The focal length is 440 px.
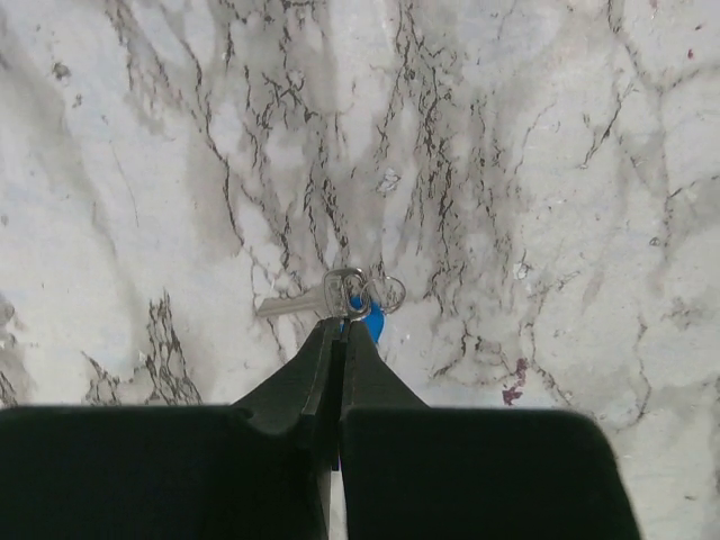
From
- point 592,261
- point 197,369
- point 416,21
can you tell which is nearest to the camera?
point 416,21

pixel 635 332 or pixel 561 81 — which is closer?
pixel 561 81

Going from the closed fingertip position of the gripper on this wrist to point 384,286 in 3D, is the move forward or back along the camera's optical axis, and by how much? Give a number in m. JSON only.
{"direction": "forward", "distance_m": 0.050}

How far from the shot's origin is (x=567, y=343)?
0.20 m

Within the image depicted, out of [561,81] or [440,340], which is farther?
[440,340]

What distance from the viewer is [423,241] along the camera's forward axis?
0.19m

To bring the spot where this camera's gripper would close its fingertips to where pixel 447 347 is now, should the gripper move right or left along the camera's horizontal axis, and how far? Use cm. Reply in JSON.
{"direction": "right", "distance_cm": 4.5}

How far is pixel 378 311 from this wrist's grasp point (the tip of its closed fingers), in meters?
0.06

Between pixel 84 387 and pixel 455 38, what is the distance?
0.24m

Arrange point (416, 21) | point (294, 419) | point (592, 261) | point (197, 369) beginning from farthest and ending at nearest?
point (197, 369), point (592, 261), point (416, 21), point (294, 419)

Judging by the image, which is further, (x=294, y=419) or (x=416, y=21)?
(x=416, y=21)

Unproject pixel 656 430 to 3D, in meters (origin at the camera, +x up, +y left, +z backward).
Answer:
(-0.074, -0.140, -0.209)

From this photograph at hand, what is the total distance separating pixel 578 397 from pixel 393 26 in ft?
0.60

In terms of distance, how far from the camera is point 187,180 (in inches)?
7.56

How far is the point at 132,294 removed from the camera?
0.687 feet

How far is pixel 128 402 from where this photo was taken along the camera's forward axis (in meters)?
0.23

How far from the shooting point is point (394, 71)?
174 millimetres

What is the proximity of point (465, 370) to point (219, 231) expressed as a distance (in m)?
0.13

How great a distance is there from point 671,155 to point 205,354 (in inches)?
8.75

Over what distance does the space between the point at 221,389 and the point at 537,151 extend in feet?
0.60

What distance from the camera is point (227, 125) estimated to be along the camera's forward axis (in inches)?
7.25

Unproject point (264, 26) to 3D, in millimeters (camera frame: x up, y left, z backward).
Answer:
(98, 39, -173)

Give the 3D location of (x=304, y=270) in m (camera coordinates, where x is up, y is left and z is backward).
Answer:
(0.002, 0.027, -0.199)

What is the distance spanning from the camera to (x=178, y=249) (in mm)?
201

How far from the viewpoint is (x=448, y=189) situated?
0.18 metres

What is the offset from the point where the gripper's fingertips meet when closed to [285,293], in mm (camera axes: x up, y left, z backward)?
(11, 29, -54)

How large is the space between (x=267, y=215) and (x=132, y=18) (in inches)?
3.70
